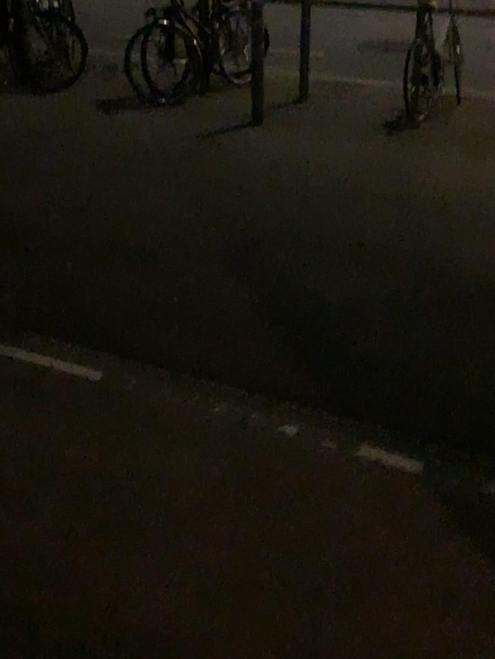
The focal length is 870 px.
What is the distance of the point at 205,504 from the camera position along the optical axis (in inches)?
90.8

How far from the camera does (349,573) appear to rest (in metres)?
2.08

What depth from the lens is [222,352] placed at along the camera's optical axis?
3.35m

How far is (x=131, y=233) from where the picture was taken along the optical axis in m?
4.45

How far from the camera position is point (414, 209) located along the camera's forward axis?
16.0 ft

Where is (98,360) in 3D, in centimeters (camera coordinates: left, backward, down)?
(51, -301, 11)

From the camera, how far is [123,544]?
216 centimetres

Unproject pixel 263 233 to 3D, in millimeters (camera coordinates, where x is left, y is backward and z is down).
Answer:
(-81, -4482, -498)

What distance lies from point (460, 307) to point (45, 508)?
2.12 metres

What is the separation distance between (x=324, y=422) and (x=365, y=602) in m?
0.79

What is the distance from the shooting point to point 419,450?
262cm

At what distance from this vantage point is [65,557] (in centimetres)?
212

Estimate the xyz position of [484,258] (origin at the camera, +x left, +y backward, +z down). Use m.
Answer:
(-1.16, -4.25, -0.35)

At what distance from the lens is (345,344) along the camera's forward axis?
342 cm

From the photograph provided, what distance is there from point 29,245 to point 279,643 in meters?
2.82
